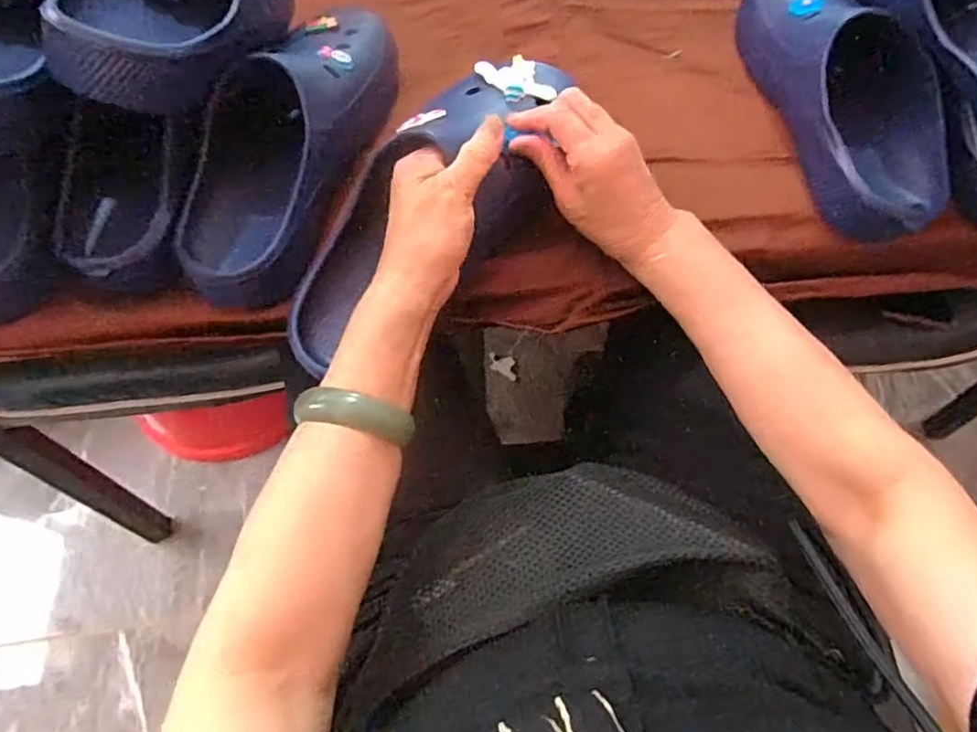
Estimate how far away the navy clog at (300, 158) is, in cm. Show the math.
Endpoints: (360, 10), (203, 298)
Physical size ≈ 23.7 cm
Apparent size = √((360 - 203)² + (298 - 10)²) = 328 px
Focal length ≈ 630 px
Distance from the camera = focal length × physical size / apparent size = 630 × 23.7 / 328 = 45.5 cm
